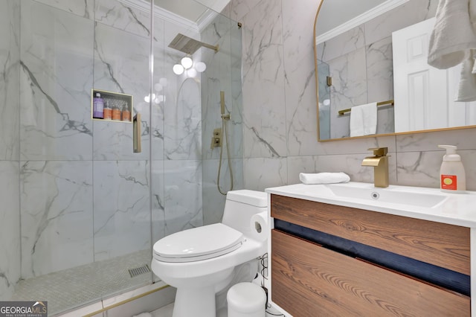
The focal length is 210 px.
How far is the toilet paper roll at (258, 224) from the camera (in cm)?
116.6
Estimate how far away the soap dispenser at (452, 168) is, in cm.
77.3
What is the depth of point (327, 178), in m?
1.05
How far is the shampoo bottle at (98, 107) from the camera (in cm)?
164.6
